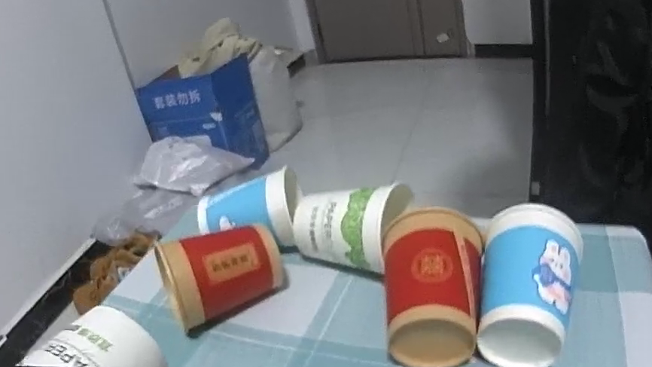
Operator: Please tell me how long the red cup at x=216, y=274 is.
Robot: 82 millimeters
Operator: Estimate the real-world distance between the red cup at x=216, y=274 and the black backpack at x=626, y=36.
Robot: 383 millimeters
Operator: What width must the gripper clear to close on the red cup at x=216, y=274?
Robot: 55 millimeters
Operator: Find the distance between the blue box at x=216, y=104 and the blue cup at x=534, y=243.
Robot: 1117 millimeters
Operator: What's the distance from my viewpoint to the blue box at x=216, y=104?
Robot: 1222 millimeters
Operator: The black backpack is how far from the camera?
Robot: 281 millimeters
